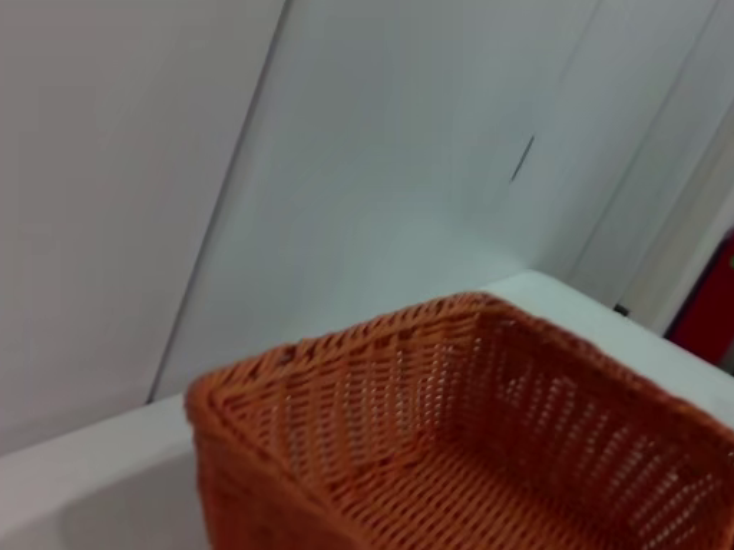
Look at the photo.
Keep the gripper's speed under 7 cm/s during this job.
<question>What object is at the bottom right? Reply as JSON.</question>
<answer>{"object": "woven basket"}</answer>
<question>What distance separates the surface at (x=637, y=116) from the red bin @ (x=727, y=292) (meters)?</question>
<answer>2.278</answer>
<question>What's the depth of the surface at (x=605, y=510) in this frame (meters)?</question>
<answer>0.499</answer>
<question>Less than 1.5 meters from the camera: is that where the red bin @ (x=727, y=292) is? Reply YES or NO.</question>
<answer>NO</answer>
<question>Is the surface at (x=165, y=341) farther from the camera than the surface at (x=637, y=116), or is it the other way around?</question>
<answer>surface at (x=637, y=116)</answer>
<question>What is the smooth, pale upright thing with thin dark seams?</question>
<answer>A paneled wall</answer>
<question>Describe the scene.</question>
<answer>An empty orange-brown woven basket sits on a white surface. Behind it are pale panels with thin dark seams, and part of something red shows at the right edge.</answer>
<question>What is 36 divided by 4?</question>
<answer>9</answer>
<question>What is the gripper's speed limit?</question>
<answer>7 cm/s</answer>
